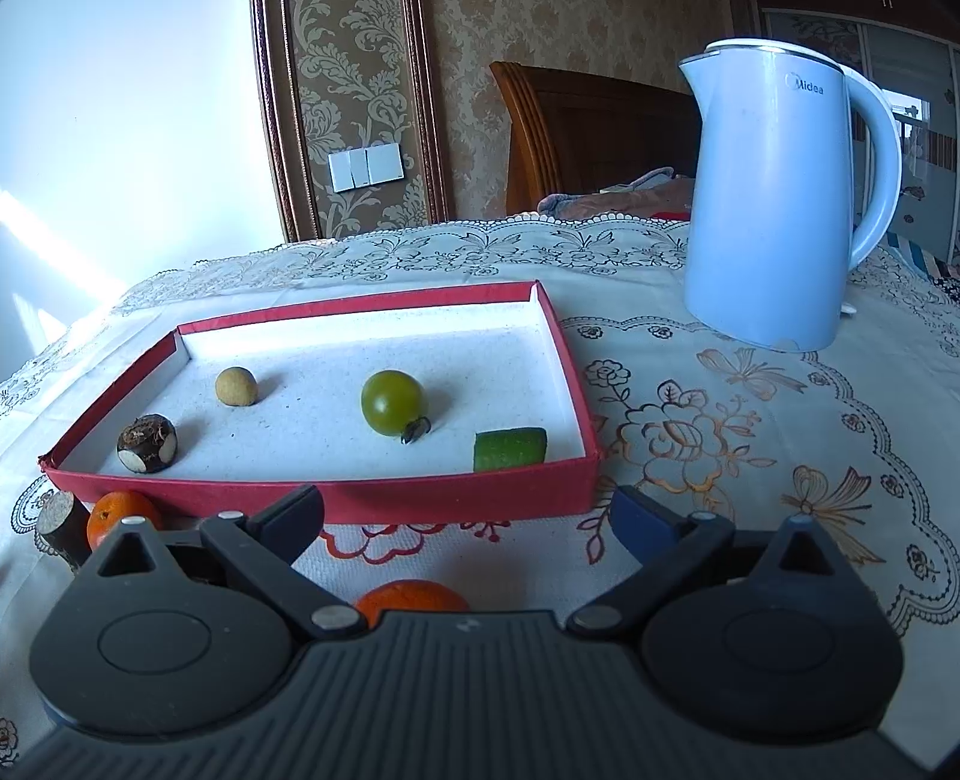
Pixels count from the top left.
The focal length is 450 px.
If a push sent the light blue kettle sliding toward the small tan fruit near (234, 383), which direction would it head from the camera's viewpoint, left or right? Left
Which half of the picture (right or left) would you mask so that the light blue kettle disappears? Right
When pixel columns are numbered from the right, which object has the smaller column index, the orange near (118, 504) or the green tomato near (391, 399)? The green tomato
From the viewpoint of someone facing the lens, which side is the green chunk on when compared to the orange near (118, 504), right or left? Left
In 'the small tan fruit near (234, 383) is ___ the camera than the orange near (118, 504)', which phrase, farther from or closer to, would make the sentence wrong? Closer to
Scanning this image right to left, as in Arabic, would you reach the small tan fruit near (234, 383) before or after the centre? After
